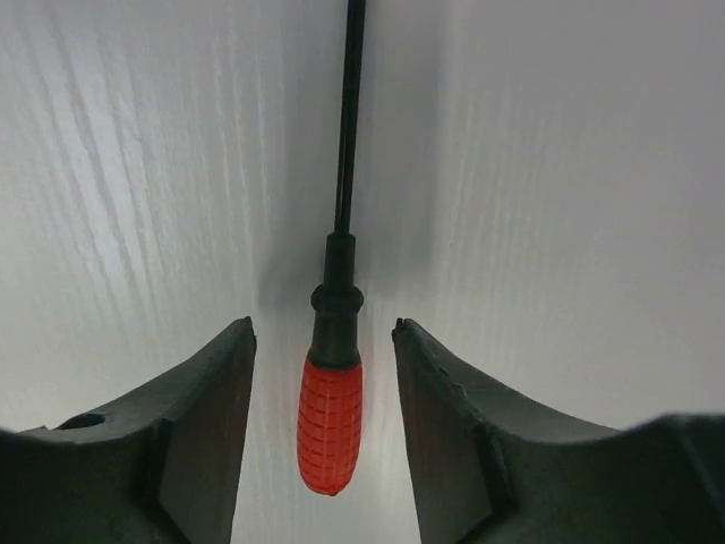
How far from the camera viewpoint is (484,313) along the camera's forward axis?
17.3cm

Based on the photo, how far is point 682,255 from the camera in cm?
17.2

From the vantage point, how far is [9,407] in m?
0.17

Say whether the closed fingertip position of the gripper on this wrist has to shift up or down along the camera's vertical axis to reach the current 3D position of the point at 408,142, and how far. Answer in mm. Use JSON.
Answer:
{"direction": "up", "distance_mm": 54}

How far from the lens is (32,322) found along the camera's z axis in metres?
0.15

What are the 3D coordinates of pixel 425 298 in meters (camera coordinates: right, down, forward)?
(0.021, 0.009, 0.167)

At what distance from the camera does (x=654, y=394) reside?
0.20 metres

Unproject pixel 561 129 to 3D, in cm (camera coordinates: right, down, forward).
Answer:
(5.7, -4.1, 14.5)

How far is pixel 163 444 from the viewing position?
0.07 metres

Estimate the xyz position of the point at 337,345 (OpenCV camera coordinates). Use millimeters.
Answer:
(-8, 23, 153)

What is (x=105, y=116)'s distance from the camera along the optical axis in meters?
0.12

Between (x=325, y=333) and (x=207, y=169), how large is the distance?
0.06 m

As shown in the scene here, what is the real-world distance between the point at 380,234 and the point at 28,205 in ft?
0.34

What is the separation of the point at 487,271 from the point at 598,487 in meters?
0.12

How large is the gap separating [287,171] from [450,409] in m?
0.09

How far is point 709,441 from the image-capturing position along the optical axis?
3.5cm

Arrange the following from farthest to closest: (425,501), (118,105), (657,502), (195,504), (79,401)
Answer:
(79,401), (118,105), (425,501), (195,504), (657,502)

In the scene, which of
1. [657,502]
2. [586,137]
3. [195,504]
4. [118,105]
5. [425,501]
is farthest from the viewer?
[586,137]

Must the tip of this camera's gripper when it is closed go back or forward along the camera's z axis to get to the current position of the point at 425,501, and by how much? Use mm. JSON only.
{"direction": "back", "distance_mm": 45}

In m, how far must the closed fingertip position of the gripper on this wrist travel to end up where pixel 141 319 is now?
0.06

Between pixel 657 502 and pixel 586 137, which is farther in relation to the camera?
pixel 586 137

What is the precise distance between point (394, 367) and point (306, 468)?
47 mm

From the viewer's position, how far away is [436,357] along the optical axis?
0.11 metres

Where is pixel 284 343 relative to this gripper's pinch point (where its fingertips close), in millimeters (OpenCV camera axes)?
(-15, 8, 20)

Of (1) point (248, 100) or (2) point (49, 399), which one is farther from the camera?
(2) point (49, 399)

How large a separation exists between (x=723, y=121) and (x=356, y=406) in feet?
0.46

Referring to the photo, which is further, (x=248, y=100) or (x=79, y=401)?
(x=79, y=401)
